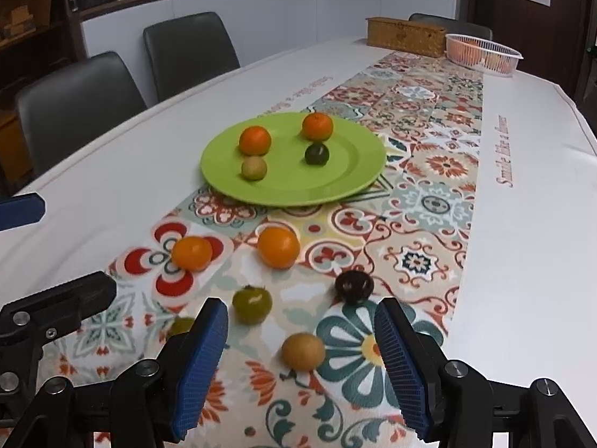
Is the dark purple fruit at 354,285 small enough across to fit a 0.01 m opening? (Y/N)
N
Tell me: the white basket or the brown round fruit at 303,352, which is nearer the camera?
The brown round fruit
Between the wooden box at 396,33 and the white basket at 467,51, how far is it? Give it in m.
0.239 m
